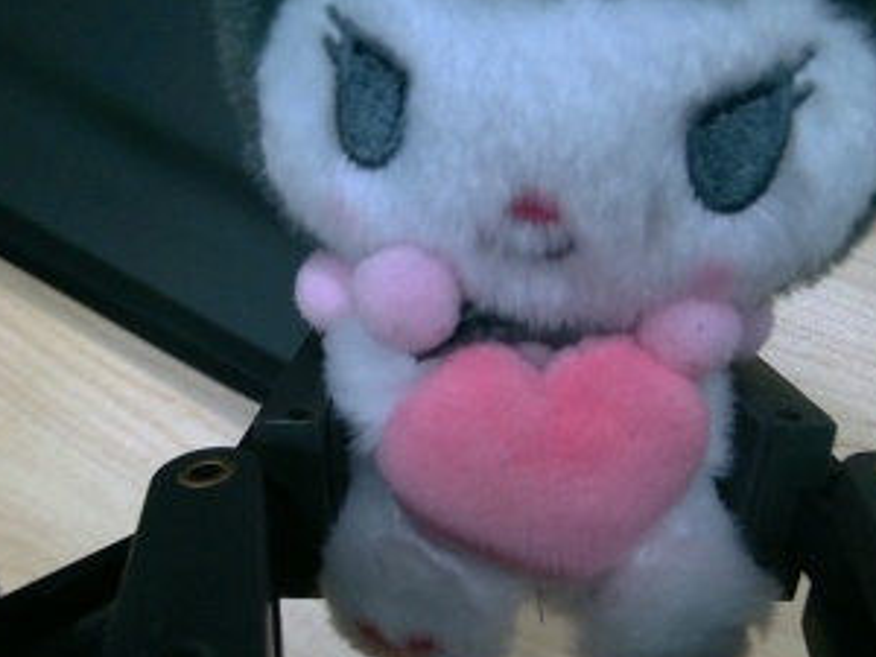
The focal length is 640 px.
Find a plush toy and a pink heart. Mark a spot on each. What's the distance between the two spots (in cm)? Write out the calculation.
Plush toy: pixel (570, 164), depth ≈ 5.9 cm
Pink heart: pixel (538, 462), depth ≈ 7.0 cm
Gap across the image ≈ 3.0 cm
Depth gap = 7.0 - 5.9 = 1.1 cm
Total distance = √(gap across the image² + depth gap²) = √(3.0² + 1.1²) = 3.2 cm
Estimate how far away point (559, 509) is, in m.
0.071
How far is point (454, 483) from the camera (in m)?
0.072
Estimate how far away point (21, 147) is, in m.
0.212
